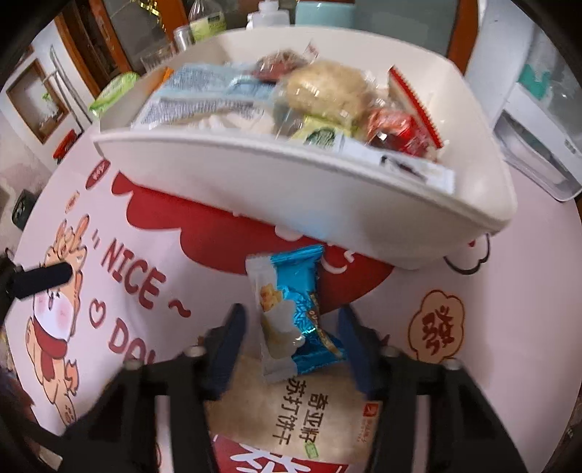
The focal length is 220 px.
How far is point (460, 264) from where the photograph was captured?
13.6 cm

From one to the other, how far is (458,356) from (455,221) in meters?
0.112

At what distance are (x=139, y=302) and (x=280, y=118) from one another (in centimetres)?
17.9

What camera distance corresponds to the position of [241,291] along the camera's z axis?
5.59 inches

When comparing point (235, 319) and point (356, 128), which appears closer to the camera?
point (235, 319)

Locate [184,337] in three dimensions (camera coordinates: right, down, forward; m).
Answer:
(-0.073, 0.060, 0.132)

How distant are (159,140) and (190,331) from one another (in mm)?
121

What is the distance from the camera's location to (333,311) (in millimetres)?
134

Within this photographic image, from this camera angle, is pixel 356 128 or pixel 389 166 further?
pixel 356 128

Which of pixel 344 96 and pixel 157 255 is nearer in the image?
pixel 344 96

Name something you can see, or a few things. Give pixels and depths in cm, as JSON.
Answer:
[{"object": "tan cracker packet", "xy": [291, 408], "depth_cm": 10.1}, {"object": "blue snack packet", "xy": [287, 302], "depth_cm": 11.8}, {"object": "bin", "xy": [327, 204], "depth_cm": 10.1}]

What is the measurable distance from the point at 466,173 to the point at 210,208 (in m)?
0.188

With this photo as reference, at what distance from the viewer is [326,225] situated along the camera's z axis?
0.403ft

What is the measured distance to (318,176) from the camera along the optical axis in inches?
3.26

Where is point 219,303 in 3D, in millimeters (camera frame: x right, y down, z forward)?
(-48, 35, 140)

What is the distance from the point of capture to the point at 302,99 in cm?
13.1

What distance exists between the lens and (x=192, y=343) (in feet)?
0.428

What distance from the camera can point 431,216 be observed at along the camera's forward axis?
2.89 inches
